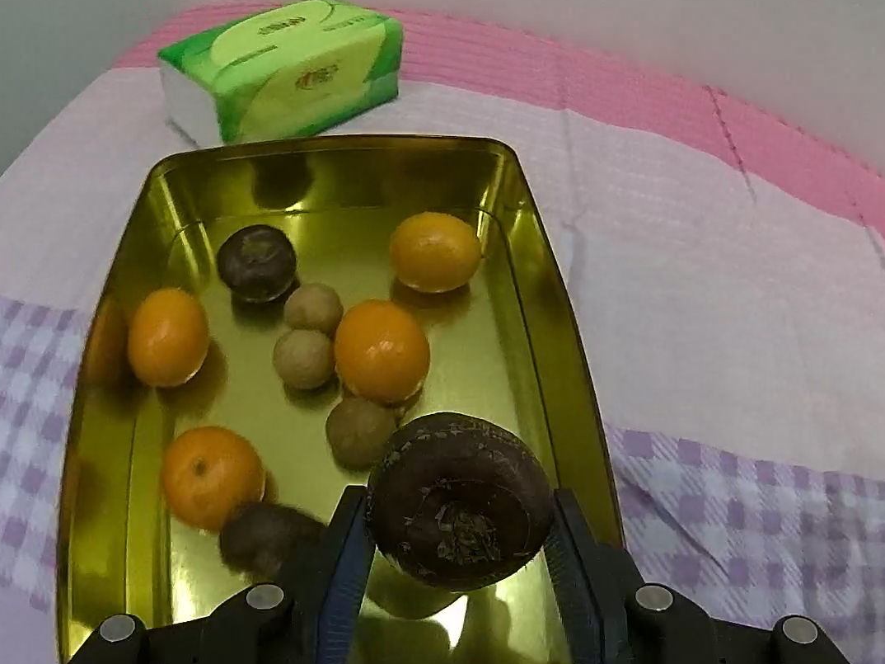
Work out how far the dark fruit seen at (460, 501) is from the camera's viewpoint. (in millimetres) 100 millimetres
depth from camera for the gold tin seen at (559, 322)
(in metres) 0.189 metres
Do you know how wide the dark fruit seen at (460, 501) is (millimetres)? 40 millimetres
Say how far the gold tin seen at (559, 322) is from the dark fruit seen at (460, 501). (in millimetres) 106 millimetres
